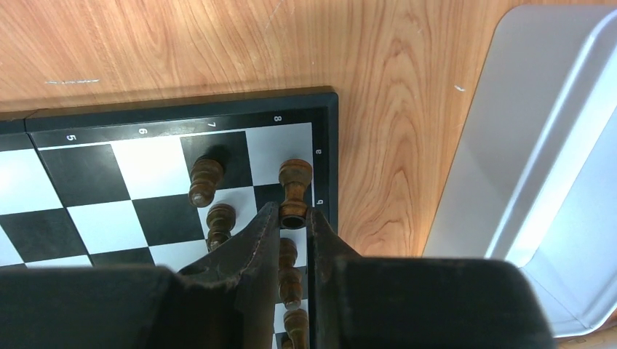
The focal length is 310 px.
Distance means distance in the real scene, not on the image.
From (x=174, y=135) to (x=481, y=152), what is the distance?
0.163 m

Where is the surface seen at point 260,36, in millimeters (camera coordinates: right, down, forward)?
(-21, -65, 149)

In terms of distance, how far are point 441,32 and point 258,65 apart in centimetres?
9.6

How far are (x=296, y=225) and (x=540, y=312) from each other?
11.0 centimetres

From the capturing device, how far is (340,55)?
159 millimetres

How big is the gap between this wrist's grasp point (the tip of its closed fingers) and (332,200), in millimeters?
37

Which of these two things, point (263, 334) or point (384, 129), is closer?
point (263, 334)

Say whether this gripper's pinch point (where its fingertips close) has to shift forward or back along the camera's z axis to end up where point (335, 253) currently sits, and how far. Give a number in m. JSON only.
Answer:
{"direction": "back", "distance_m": 0.063}

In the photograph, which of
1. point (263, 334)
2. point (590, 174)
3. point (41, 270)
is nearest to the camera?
point (41, 270)

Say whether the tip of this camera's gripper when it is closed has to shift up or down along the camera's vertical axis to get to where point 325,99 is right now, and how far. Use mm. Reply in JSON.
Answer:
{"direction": "up", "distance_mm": 54}

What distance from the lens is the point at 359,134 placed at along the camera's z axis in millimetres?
181

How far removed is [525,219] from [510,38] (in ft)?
0.294

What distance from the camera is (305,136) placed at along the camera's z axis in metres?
0.159

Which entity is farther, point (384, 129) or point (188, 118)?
point (384, 129)

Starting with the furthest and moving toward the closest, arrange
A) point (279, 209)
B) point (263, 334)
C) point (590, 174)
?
point (590, 174), point (279, 209), point (263, 334)

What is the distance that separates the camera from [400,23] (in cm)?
15.6

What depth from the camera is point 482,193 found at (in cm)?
17.2

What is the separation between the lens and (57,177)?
0.149 m

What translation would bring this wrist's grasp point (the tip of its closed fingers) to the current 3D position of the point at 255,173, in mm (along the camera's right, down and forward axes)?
(-20, -18, 15)

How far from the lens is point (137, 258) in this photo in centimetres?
17.8

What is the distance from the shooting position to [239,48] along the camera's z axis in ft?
0.491

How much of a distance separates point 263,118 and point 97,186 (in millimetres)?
90

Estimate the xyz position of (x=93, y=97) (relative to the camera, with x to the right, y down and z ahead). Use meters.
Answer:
(-0.103, -0.037, 0.150)

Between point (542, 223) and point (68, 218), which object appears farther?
point (542, 223)

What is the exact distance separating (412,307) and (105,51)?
166 mm

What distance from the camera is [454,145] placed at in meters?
0.195

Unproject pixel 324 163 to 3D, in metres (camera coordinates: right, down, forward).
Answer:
(0.010, -0.005, 0.168)
